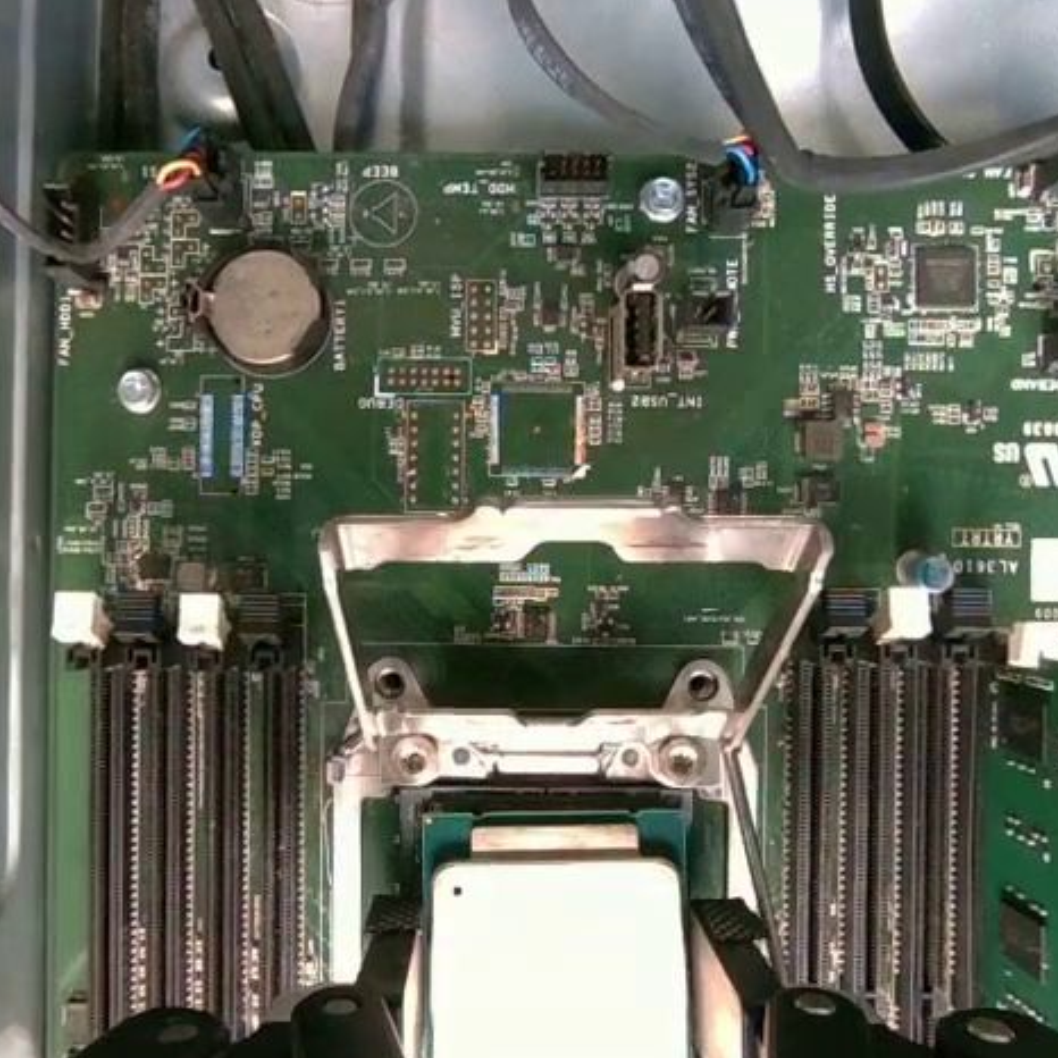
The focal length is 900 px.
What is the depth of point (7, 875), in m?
0.154
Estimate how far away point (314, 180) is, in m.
0.163
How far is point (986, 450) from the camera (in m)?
0.162
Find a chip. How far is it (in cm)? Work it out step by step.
Pixel: (947, 269)
Edge pixels: (913, 278), (977, 278)
Size in the image = 977 − 913 = 64 px
Actual size ≈ 1.1 cm
Distance = focal length × actual size ÷ size in the image = 900 × 1.1 ÷ 64 = 15.5 cm
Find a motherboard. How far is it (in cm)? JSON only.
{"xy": [936, 398], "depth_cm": 16.2}
